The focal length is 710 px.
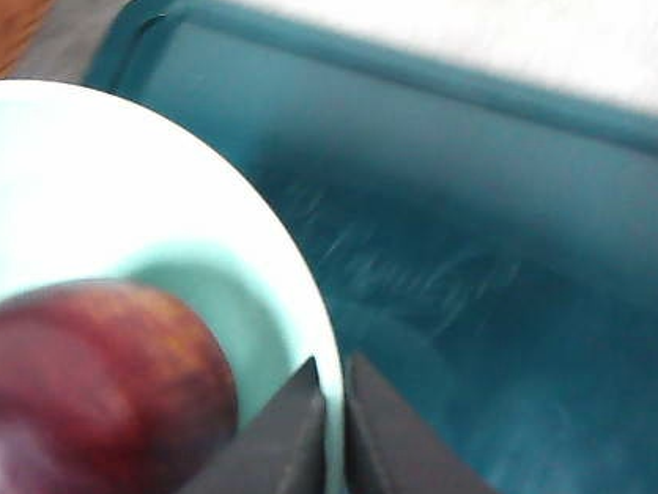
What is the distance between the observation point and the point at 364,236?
24.2 cm

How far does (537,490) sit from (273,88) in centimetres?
16.1

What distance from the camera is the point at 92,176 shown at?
0.154m

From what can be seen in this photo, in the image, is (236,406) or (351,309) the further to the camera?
(351,309)

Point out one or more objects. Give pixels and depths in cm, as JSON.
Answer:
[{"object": "plum", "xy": [54, 423], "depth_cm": 11.6}]

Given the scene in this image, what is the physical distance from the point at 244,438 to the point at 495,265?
152 millimetres

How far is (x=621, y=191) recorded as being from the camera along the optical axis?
8.90 inches

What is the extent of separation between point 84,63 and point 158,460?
8.15 inches

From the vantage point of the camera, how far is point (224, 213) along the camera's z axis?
0.506ft

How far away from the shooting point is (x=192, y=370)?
0.454ft

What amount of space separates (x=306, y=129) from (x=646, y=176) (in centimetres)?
11.5

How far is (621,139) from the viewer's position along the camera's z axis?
229 millimetres

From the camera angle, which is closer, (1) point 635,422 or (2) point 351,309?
(1) point 635,422

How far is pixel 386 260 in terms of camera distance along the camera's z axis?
23.8 centimetres

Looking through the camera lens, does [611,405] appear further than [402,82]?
No

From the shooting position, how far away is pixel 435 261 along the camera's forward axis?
0.770 ft

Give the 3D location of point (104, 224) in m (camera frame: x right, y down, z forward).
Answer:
(-0.052, -0.005, 0.166)

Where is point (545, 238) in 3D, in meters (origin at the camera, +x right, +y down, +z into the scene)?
(0.070, -0.003, 0.228)
